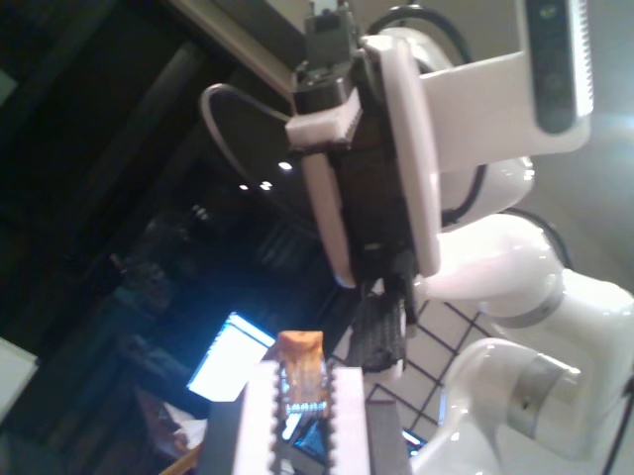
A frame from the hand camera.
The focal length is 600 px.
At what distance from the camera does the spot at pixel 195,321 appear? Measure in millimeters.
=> 2233 millimeters
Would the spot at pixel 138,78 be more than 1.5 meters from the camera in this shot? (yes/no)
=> Yes
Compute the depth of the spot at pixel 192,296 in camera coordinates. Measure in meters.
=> 2.233 meters
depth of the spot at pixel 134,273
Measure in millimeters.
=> 2149 millimeters
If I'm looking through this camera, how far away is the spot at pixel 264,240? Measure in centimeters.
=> 235.1 centimeters
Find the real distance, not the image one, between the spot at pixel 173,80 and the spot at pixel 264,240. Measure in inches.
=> 26.7 inches
